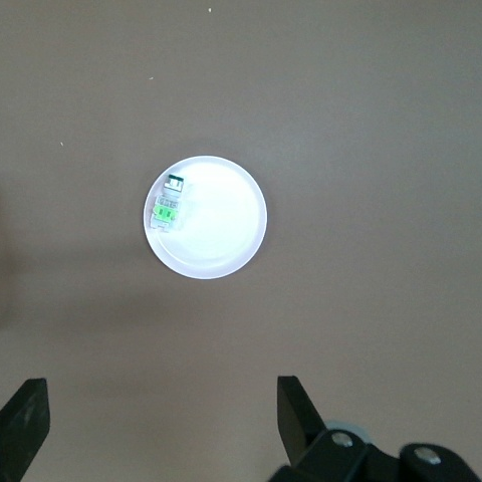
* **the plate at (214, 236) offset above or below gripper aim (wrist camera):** 1.8 cm up.
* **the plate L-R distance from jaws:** 5.4 cm to the right.
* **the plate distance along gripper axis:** 44.3 cm.
